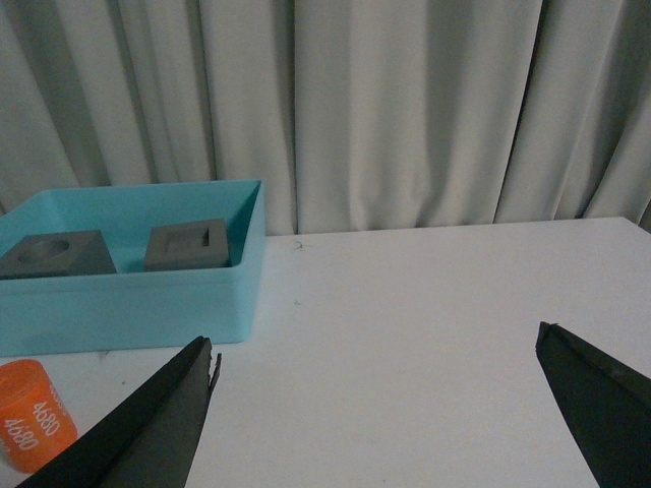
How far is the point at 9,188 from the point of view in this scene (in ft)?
1.885

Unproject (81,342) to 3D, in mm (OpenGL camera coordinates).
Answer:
(-259, -99, -426)

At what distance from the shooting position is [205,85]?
525 millimetres

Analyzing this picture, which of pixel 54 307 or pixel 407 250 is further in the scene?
pixel 407 250

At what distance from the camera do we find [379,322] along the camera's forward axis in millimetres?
463

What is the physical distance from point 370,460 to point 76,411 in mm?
271

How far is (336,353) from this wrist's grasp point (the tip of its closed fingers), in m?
0.336

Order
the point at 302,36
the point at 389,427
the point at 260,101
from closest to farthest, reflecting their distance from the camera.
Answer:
1. the point at 389,427
2. the point at 302,36
3. the point at 260,101

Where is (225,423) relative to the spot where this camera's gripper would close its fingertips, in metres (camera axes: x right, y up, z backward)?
(-0.097, -0.132, -0.255)

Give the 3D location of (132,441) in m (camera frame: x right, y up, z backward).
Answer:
(-0.032, -0.032, -0.066)

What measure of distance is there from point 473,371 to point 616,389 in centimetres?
34.6

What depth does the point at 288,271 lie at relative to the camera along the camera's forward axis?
0.553 meters

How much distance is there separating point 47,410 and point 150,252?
18.4 cm

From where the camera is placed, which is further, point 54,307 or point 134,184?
point 134,184

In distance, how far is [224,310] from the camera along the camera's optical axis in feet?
1.340

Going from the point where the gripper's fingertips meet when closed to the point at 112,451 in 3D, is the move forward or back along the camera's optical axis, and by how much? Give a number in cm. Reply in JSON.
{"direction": "back", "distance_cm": 3.6}

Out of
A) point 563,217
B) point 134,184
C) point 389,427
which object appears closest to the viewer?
point 389,427

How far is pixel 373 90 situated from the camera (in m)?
0.534

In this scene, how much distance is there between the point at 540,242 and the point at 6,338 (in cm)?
68.4

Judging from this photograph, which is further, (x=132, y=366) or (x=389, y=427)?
(x=132, y=366)

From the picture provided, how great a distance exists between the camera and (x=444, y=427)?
1.132 feet

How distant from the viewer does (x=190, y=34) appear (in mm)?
484

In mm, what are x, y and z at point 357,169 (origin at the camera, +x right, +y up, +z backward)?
(45, 115, -585)

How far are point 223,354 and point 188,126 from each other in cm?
30.5

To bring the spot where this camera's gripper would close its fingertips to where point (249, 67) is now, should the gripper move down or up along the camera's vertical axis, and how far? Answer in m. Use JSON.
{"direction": "up", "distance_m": 0.253}

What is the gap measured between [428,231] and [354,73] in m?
0.266

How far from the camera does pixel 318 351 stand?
0.427 metres
